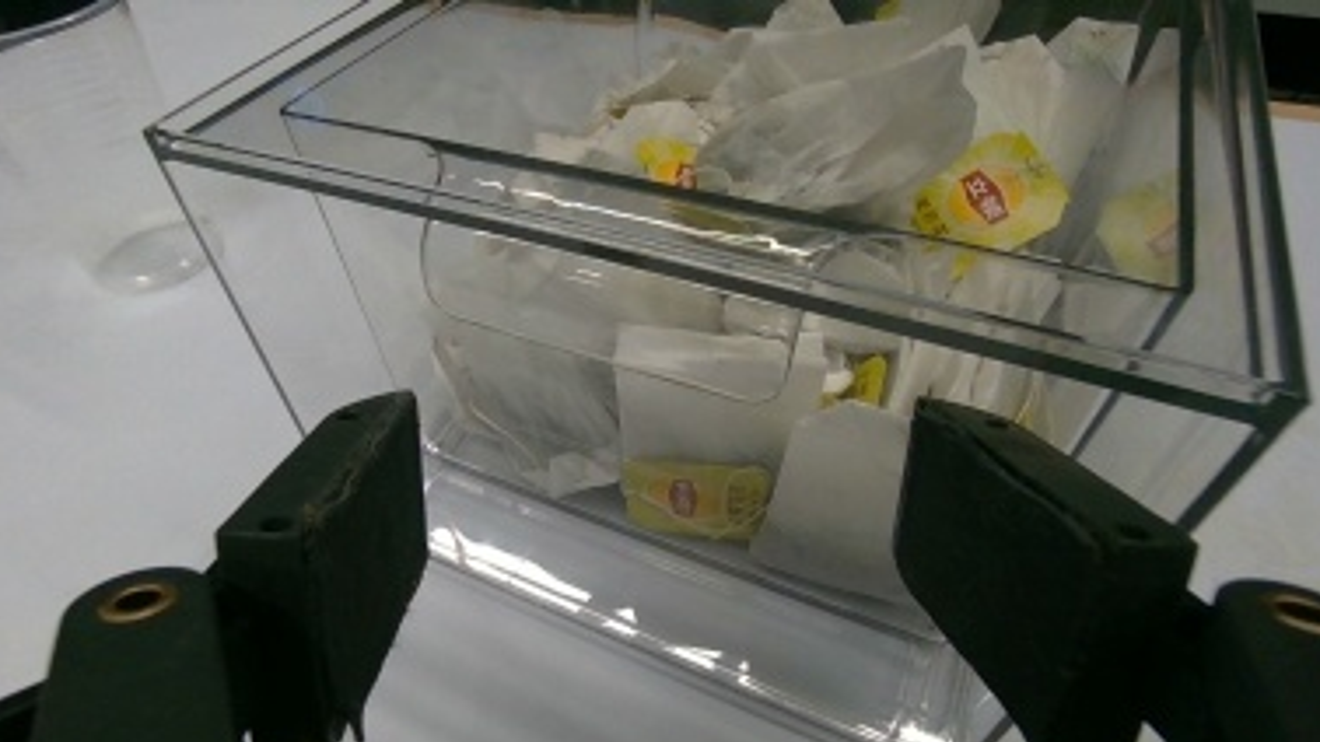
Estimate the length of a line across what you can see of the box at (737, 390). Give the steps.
Actual size ~ 16.3 cm
Edges: (281, 390), (1304, 390)
Apparent size = 1304 - 281 = 1023 px
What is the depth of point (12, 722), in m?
0.06
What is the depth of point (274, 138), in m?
0.13
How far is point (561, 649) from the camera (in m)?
0.18
